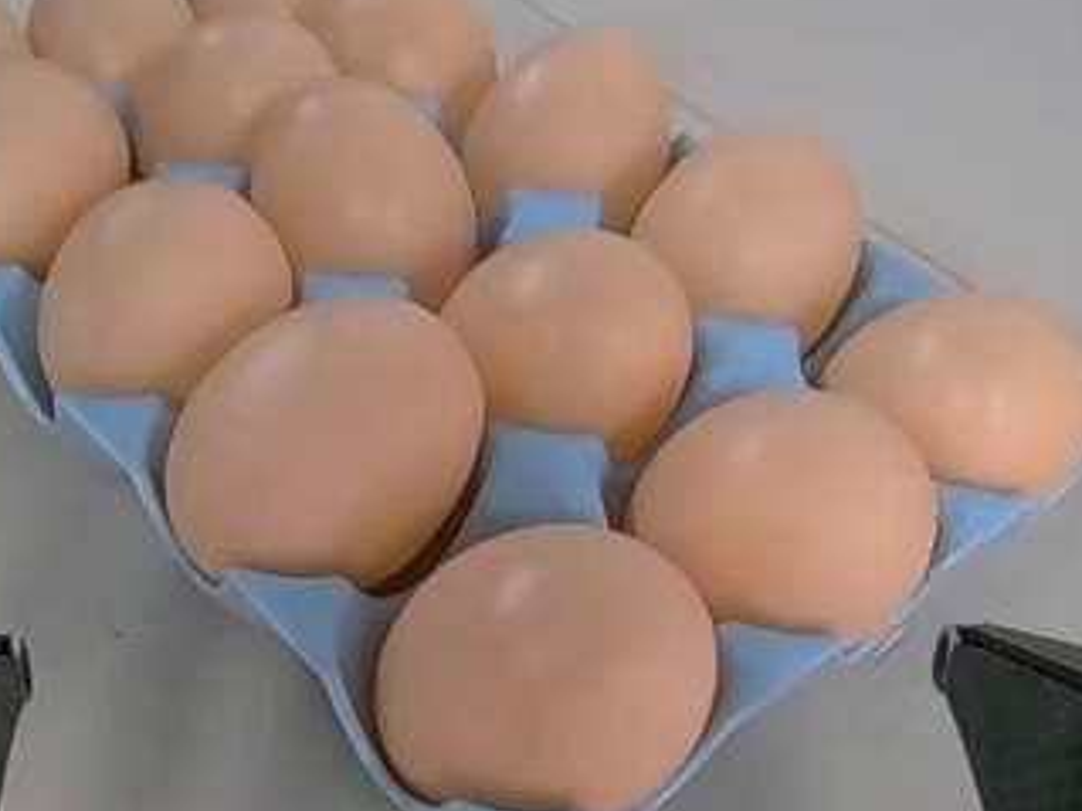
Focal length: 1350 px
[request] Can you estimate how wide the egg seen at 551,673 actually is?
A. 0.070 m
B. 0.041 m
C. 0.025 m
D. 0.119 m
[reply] B. 0.041 m
